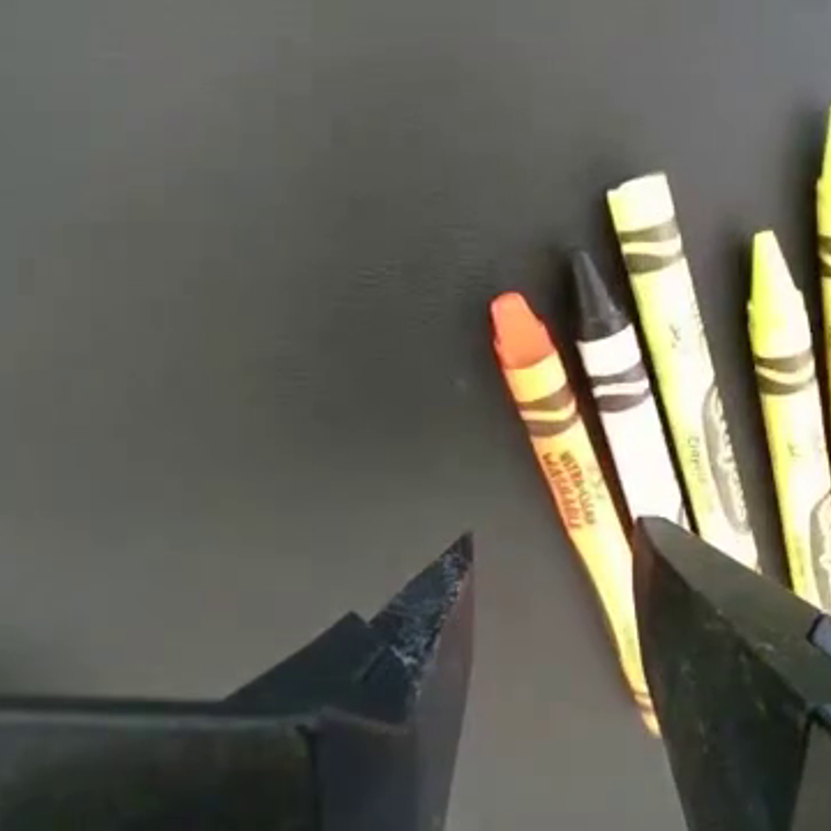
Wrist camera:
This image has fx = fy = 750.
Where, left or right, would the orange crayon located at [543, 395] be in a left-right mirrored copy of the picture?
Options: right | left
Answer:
left
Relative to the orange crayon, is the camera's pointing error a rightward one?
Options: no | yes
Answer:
no
